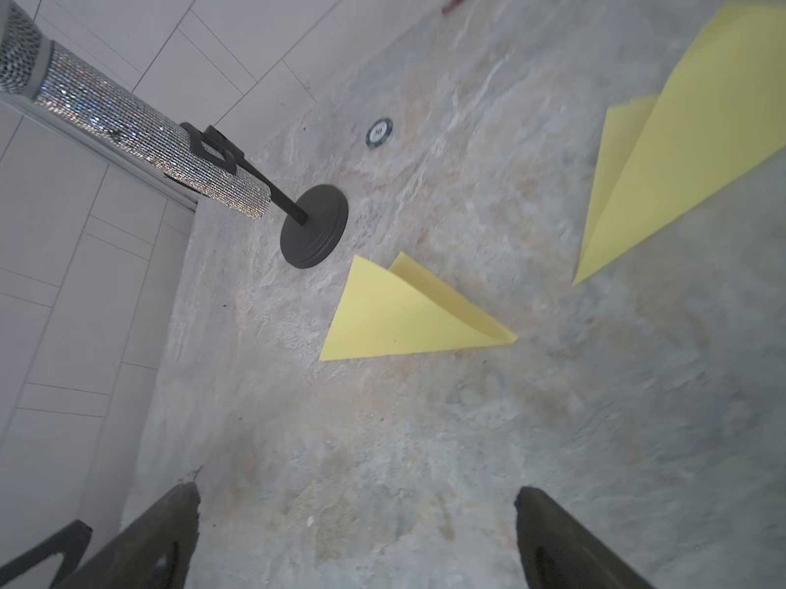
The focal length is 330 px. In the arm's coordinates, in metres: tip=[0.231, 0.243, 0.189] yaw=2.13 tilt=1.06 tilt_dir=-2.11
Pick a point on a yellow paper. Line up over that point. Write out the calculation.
Yellow paper: at (721, 138)
Where the gripper would land: (524, 487)
Offset right in the image ≈ 0.150 m
Offset up in the image ≈ 0.183 m
Image right, in the arm's axes = (cos(yaw), sin(yaw)) = (cos(2.13), sin(2.13)) = (-0.531, 0.848)
Image up, in the arm's axes = (-sin(yaw), cos(yaw)) = (-0.848, -0.531)
Move = offset right * image right + offset up * image up = 0.150 * (-0.531, 0.848) + 0.183 * (-0.848, -0.531) = (-0.235, 0.030) m
New position = tip + move = (0.231, 0.243) + (-0.235, 0.030) = (-0.004, 0.273) m
Distance to move = sqrt((-0.235)^2 + 0.030^2) = 0.237 m
Lined up to begin with (within 0.02 m)? 0.237 >= 0.02, so no
